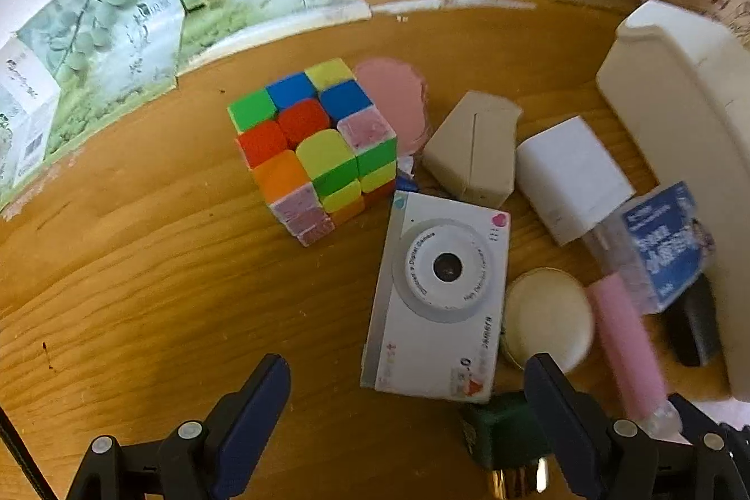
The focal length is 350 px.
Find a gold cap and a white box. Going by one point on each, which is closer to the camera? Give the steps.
Gold cap: at (529, 479), depth ≈ 11.4 cm
White box: at (432, 342), depth ≈ 13.9 cm
Comparison: 11.4 < 13.9
Closer: gold cap
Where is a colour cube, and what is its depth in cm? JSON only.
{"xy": [317, 145], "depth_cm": 11.6}
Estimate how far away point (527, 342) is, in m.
0.146
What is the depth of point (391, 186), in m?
0.160
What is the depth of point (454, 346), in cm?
13.9
